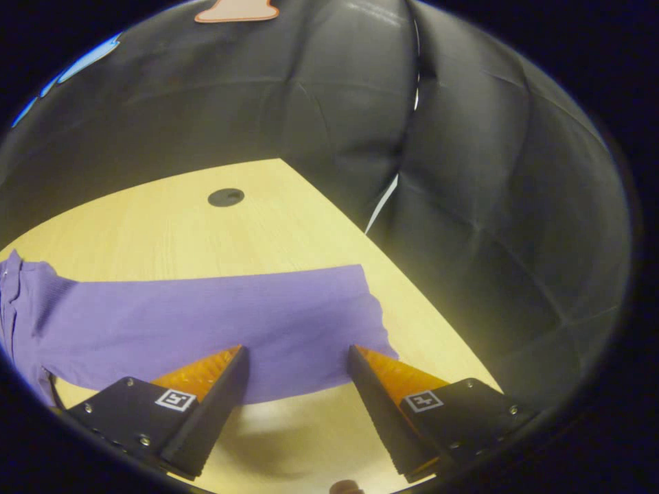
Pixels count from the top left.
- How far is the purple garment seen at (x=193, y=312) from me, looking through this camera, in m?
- 0.143 metres, roughly.
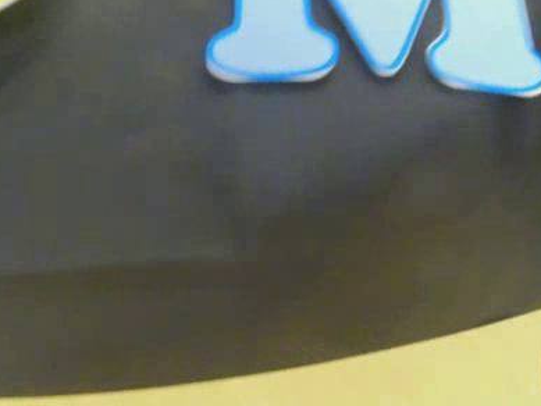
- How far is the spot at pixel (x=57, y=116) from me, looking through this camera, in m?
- 0.391 metres, roughly.
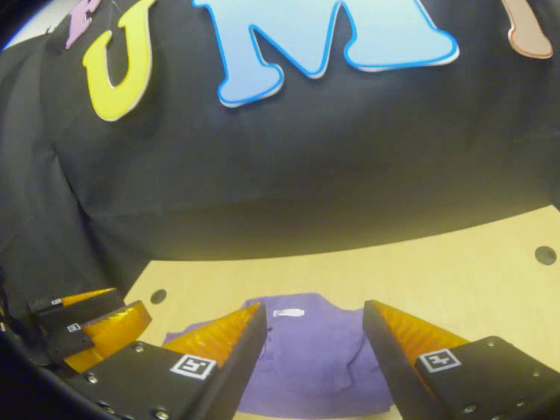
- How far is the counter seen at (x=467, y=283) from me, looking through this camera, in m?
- 0.291 metres, roughly.
